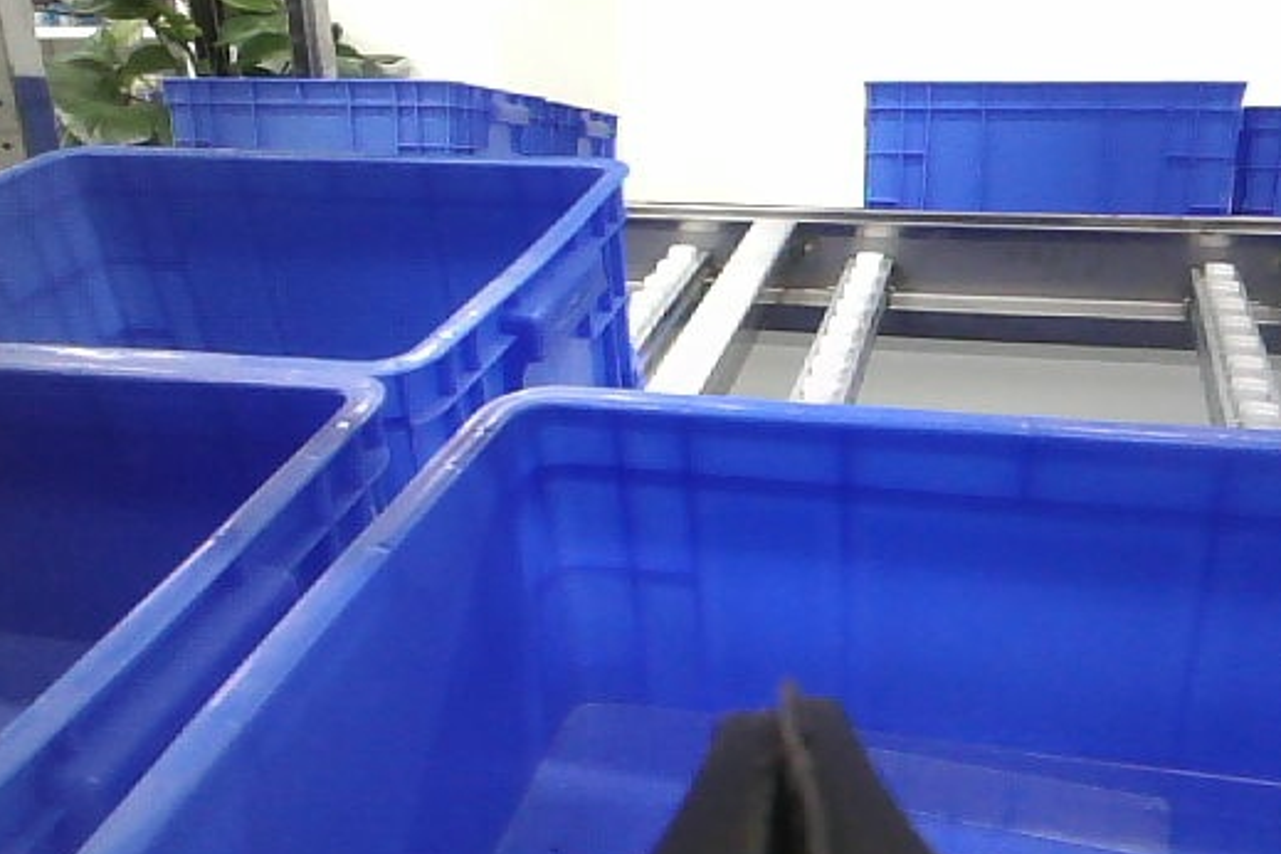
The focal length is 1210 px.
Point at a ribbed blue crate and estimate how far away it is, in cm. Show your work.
Location: (953, 146)
Edges: (867, 148), (1235, 148)
Span in the image = 1235 - 867 = 368 px
Real span ≈ 42.9 cm
Distance = focal length * real span / span in the image = 1210 * 42.9 / 368 = 141.1 cm
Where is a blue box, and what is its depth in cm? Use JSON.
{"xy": [159, 512], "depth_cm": 56.9}
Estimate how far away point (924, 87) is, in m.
1.480
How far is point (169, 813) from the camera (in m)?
0.305
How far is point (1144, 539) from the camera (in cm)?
46.6
